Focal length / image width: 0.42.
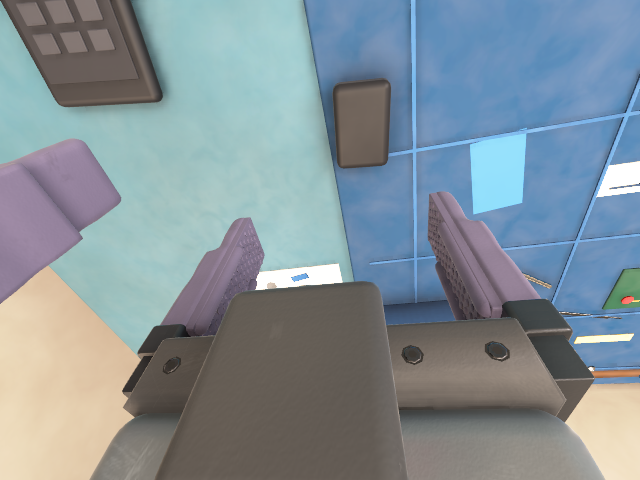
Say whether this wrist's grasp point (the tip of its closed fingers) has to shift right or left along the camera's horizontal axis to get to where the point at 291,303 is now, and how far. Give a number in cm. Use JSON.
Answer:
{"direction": "left", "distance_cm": 1.6}

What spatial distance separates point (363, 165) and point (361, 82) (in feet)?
0.279

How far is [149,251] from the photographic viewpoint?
477 millimetres

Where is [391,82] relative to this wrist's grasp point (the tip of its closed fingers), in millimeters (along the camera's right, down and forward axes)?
(66, -161, 144)

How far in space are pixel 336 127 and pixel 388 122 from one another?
5.6 centimetres

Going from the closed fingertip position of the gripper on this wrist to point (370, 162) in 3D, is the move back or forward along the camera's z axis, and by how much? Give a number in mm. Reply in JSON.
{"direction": "forward", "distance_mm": 168}

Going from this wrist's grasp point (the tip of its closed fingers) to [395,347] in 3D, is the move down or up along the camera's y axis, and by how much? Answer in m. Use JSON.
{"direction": "down", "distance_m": 0.033}

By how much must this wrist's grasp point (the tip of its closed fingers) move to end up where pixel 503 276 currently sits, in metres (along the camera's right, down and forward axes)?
(0.047, 0.019, -0.069)

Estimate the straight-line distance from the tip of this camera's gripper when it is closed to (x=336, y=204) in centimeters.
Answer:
24.7

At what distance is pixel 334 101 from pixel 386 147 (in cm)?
7.5

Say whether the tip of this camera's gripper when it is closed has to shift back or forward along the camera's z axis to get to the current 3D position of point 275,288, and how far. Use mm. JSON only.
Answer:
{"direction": "back", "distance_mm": 98}

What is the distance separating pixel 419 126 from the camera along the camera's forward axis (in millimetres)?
325

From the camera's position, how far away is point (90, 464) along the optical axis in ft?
4.214

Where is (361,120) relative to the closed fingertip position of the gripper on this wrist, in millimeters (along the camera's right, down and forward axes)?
(33, -120, 142)

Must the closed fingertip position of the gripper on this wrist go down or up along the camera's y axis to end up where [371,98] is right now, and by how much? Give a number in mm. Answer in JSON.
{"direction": "up", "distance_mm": 136}

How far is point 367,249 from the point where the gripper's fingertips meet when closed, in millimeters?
284

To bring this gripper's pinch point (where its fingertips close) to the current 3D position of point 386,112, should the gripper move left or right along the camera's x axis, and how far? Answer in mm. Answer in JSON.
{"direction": "right", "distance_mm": 59}

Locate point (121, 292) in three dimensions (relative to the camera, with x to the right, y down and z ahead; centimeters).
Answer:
(-38.2, 10.1, 54.4)

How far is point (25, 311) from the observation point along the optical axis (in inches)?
43.99

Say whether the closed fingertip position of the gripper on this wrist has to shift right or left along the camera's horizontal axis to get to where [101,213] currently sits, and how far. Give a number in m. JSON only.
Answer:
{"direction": "left", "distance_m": 0.098}
